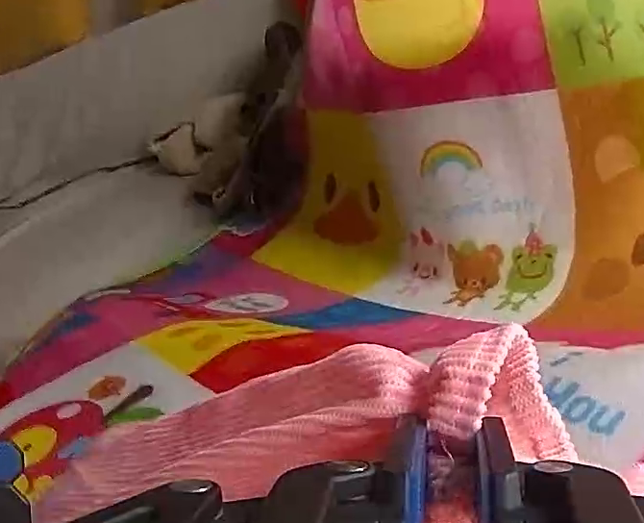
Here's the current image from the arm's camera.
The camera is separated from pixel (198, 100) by 130.6 cm.
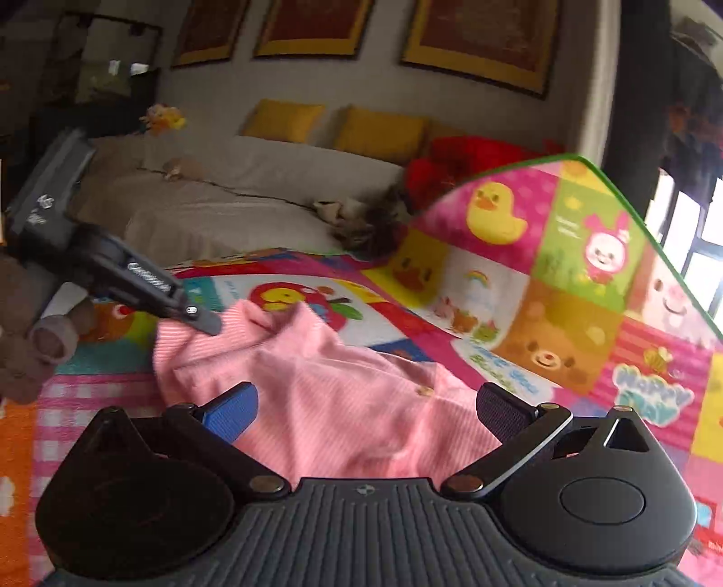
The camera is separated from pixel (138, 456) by 5.5 cm.
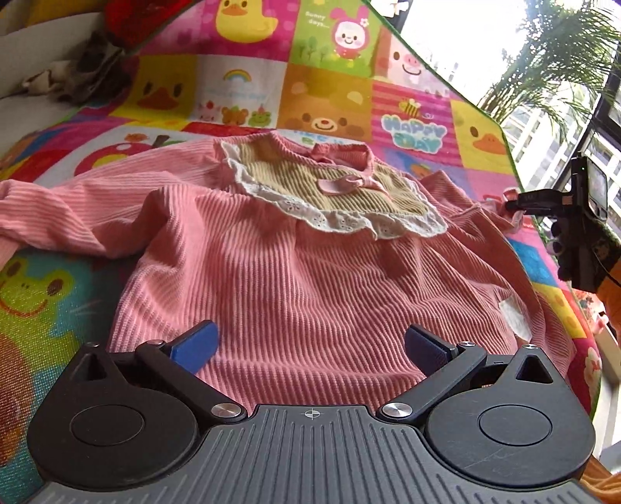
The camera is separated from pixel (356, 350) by 15.2 cm.
